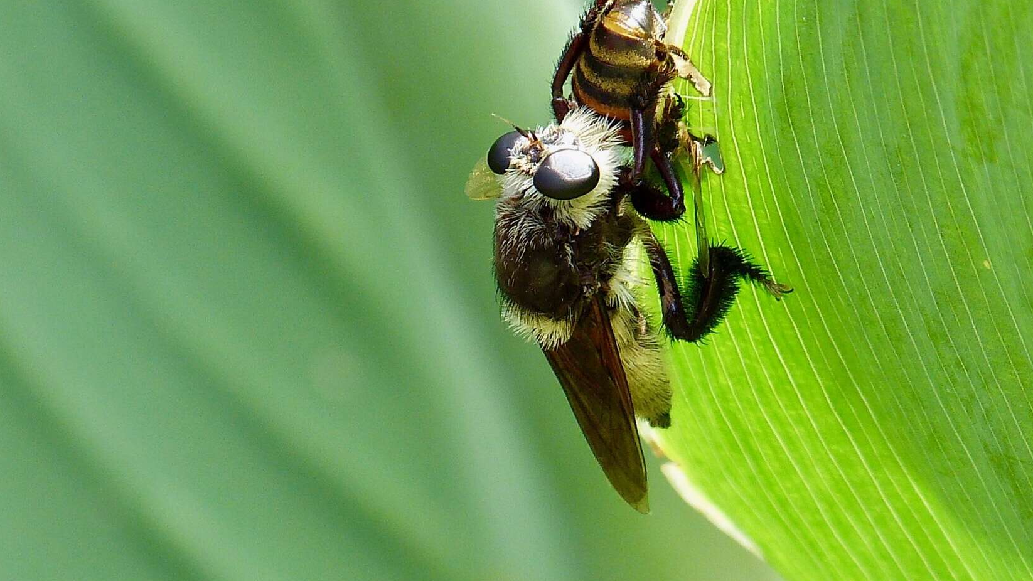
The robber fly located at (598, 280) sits 0.092 metres from the camera.
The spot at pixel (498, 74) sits 0.090 metres from the camera.
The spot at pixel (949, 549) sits 0.073 metres from the camera.
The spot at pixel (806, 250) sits 0.071 metres from the camera.
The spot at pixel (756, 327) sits 0.075 metres from the camera.
